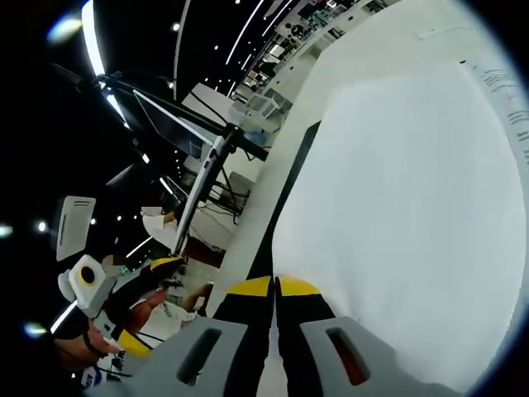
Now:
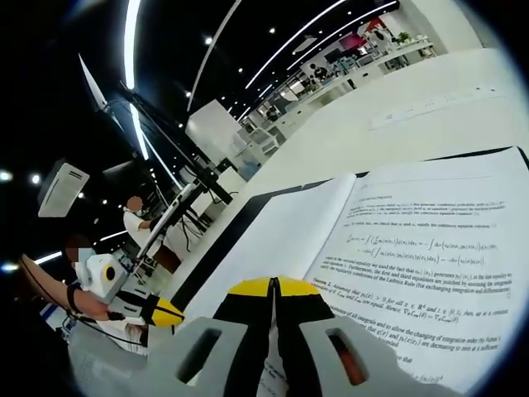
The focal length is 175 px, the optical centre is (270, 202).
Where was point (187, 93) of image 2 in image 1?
[169, 84]
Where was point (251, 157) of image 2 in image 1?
[253, 126]
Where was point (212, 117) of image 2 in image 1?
[202, 98]
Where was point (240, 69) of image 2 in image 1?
[216, 47]
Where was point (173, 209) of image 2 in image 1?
[206, 173]
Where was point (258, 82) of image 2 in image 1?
[236, 55]
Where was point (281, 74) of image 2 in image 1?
[257, 42]
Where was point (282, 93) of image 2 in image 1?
[263, 59]
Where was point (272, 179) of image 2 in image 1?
[326, 104]
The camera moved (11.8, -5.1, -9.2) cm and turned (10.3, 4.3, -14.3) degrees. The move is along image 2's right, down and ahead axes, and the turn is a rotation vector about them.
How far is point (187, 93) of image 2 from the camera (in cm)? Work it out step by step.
Same point in image 1: (169, 84)
Lens distortion: too large to triangulate
Depth ≈ 318.9 cm
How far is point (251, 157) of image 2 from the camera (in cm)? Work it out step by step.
Same point in image 1: (253, 126)
Lens distortion: small
With the camera's turn undone = (253, 126) rotated by (-10.3, -4.3, 14.3) degrees = (256, 157)
Shift in x = 256 - 251 = 5 px, too small to triangulate
Depth ≈ 390.2 cm
